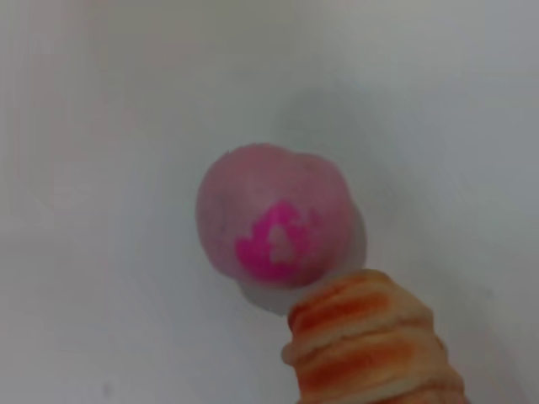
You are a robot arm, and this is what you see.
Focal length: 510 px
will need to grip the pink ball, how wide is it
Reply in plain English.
Approximately 6.3 cm.

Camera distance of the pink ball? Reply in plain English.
About 17.9 cm from the camera.

